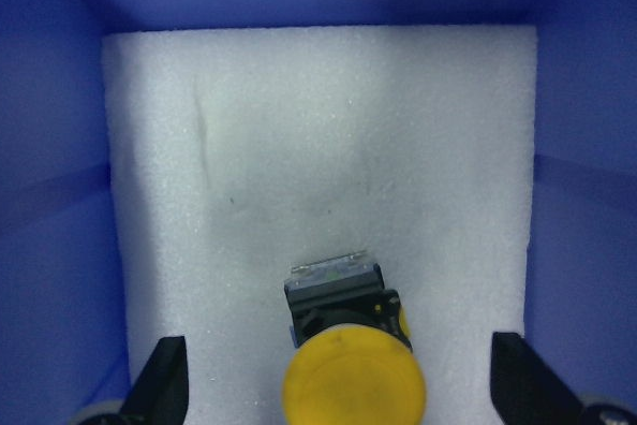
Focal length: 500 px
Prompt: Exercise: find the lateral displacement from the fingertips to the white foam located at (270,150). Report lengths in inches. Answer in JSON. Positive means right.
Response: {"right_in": -0.9}

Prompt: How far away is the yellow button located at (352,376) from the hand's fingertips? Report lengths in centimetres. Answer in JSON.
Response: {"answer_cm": 3.3}

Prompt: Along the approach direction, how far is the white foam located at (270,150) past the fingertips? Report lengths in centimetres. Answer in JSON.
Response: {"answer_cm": 4.6}

